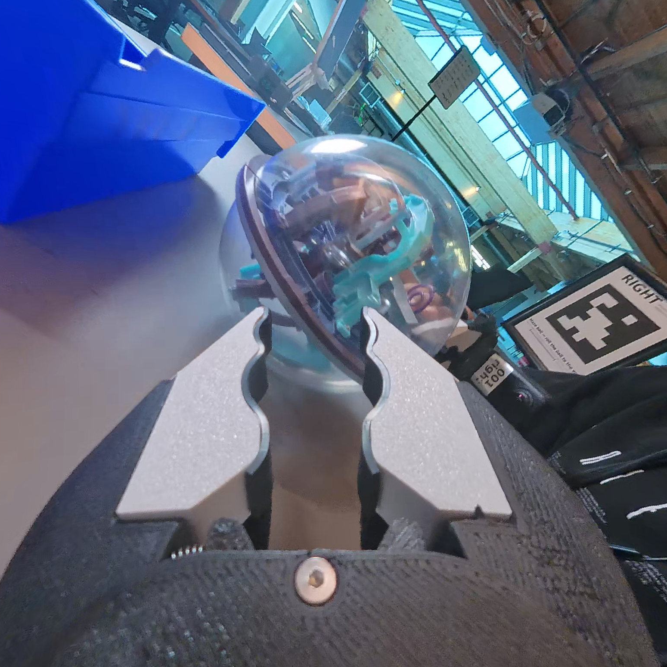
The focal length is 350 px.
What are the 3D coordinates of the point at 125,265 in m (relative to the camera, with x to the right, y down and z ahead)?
(-0.123, -0.039, 0.199)

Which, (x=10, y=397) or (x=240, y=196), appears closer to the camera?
(x=10, y=397)

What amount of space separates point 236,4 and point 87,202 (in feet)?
19.195

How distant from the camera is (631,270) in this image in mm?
842

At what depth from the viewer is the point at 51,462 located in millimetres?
110

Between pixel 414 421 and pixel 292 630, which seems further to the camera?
pixel 414 421

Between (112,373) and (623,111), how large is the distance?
622.5 centimetres

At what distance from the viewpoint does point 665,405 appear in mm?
361

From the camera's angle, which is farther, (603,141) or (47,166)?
(603,141)

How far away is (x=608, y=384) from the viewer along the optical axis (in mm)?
418

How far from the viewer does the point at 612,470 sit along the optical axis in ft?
1.074

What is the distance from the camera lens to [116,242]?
207 mm

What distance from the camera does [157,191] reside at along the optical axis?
287mm

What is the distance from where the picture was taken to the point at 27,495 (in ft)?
0.328

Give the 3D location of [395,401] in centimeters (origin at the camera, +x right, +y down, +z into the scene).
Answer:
(1.5, 1.7, 8.8)

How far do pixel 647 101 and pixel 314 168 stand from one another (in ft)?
18.795

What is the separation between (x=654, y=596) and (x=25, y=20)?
17.32 inches
